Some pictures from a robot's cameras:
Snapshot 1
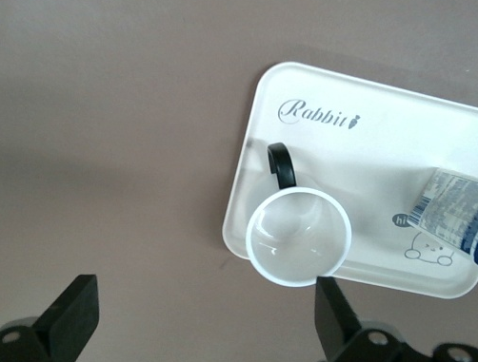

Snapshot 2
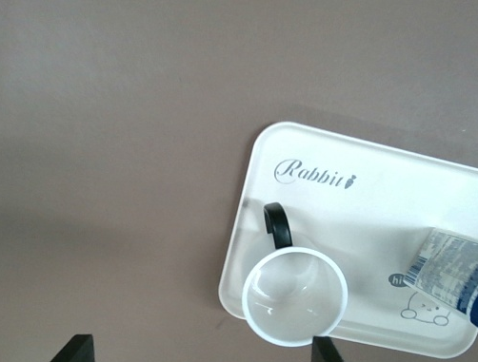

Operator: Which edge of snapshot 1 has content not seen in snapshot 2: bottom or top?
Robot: Bottom.
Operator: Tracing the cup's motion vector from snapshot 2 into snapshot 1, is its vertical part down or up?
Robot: Up.
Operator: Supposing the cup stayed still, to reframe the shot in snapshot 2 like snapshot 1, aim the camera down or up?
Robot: Down.
